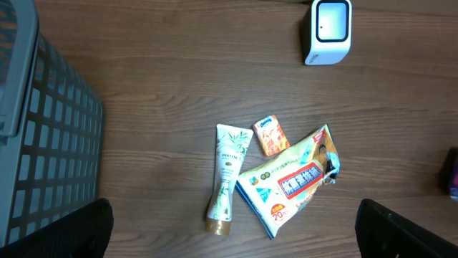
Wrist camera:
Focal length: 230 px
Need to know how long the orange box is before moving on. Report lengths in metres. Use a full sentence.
The longest visible dimension of the orange box is 0.074m.

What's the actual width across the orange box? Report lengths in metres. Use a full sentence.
A gripper closing on the orange box needs an opening of about 0.052m.

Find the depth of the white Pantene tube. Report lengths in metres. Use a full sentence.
The z-distance from the camera to the white Pantene tube is 0.481m.

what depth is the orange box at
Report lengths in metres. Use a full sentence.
The distance from the camera to the orange box is 0.483m.

